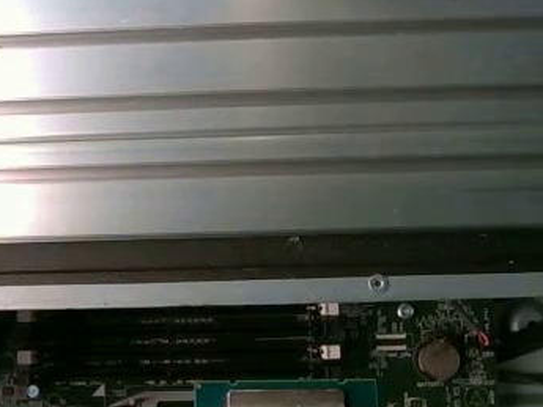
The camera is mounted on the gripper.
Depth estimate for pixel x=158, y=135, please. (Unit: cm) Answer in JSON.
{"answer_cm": 35.1}
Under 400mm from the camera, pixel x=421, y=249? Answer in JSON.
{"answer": true}
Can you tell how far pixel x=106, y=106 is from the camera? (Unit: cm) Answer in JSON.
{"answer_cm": 35.2}
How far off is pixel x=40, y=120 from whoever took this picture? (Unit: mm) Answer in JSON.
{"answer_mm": 351}
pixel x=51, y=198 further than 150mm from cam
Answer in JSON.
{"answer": true}
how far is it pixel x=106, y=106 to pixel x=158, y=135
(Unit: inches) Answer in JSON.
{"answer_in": 1.4}
